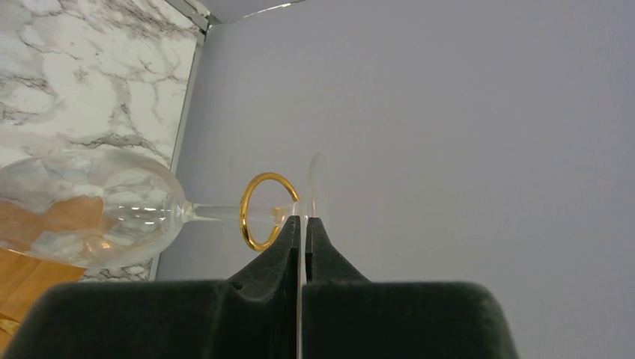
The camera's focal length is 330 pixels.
Point (531, 205) has a depth from the camera of 31.1 centimeters.
Of point (195, 79) and point (323, 19), the one in front from the camera's view is point (323, 19).
In camera coordinates, point (421, 211) has a depth of 36.0 centimeters.
Relative to the camera, point (352, 112) sits at a depth of 42.7 centimeters.
Weighing point (354, 172) against point (457, 265) for camera distance, the nearer is point (457, 265).
The segment joining point (323, 19) and point (352, 112) has a length of 16.5 centimeters.
